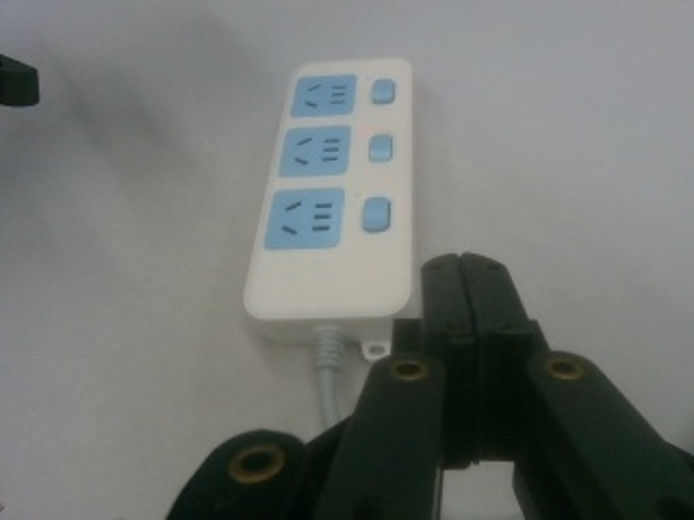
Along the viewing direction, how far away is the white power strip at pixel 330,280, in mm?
197
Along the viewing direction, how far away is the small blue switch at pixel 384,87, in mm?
255
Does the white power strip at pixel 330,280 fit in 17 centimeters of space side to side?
yes
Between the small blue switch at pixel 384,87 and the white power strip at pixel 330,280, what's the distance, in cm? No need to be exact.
12
